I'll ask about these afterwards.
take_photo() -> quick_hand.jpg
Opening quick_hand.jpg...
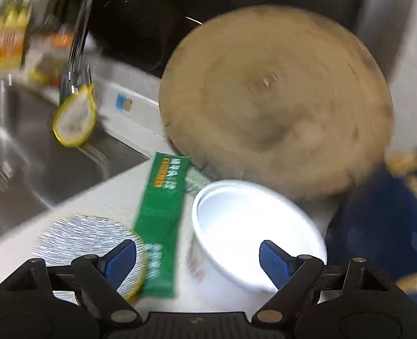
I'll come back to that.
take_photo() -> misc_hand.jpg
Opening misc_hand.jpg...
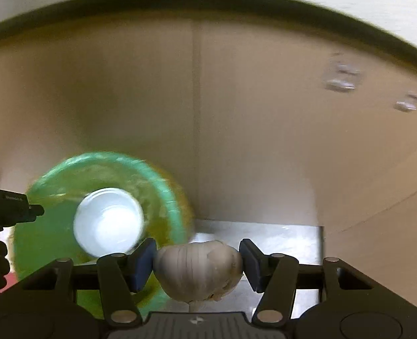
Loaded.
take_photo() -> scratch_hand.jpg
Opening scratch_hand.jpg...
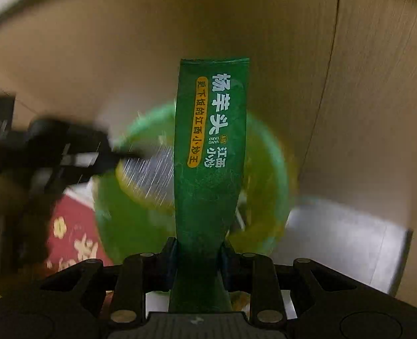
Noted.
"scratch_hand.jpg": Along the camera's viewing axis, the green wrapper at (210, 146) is 12.7 cm out.
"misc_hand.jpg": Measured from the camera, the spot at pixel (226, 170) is 45.0 cm away.
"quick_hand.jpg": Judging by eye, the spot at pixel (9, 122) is 59.7 cm from the camera.
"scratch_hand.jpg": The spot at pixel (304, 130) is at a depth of 39.5 cm.
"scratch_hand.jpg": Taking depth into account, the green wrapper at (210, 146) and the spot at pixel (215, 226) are 4.0 cm apart.
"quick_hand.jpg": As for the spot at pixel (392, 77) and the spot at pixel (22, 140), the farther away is the spot at pixel (22, 140).
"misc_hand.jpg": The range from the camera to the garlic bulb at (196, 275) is 10.8 cm.
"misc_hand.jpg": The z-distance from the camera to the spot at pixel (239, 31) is 19.6 cm.
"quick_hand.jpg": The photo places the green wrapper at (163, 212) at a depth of 28.9 cm.
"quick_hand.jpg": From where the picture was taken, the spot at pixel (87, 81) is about 41.9 cm away.
